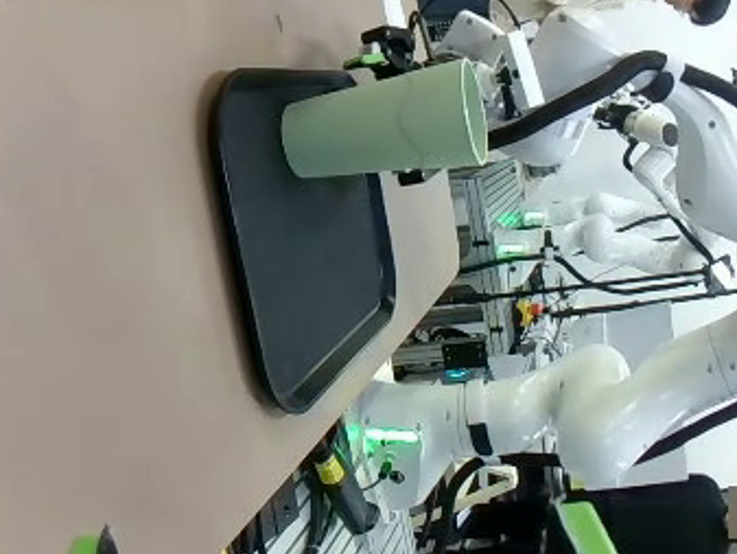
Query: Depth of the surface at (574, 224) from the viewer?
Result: About 2.814 meters
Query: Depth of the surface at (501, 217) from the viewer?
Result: About 2.758 meters
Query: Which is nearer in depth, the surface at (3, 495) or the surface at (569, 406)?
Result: The surface at (3, 495)
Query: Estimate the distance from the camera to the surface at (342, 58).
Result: About 0.899 meters
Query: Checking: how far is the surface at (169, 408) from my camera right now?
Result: About 0.462 meters
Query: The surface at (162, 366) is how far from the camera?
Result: About 0.461 meters
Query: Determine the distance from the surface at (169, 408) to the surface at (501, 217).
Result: About 2.387 meters
